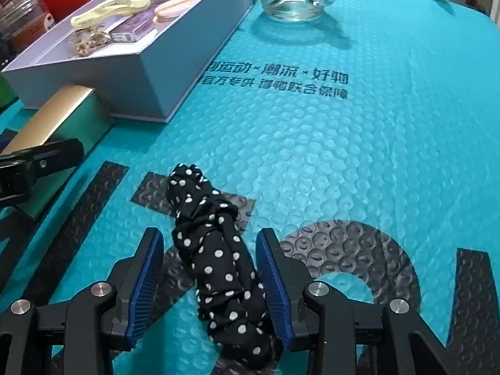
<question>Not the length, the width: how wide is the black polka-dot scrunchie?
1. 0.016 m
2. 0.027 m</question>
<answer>2</answer>
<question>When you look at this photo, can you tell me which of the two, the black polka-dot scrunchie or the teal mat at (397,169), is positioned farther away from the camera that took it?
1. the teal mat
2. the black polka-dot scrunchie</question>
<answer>1</answer>
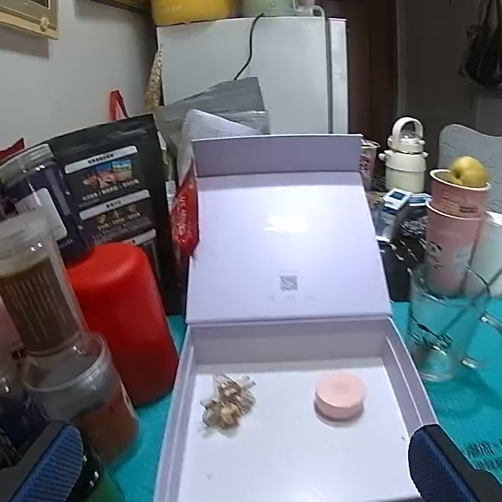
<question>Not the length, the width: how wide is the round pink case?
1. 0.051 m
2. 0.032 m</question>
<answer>1</answer>
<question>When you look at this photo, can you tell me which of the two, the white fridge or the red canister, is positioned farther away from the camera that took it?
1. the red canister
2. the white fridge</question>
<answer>2</answer>
